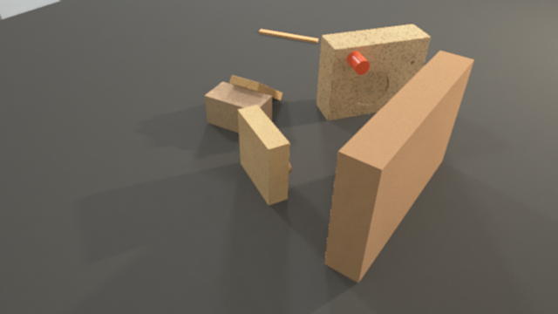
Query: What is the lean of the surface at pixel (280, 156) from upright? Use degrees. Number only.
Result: 0
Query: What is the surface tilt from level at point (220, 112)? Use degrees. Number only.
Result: 90
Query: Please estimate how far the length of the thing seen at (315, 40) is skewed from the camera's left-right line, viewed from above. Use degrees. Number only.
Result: 21
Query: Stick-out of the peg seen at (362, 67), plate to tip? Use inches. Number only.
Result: 1
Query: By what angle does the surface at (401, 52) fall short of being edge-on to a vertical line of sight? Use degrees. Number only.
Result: 0
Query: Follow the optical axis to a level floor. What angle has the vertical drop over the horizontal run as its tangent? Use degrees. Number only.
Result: 39
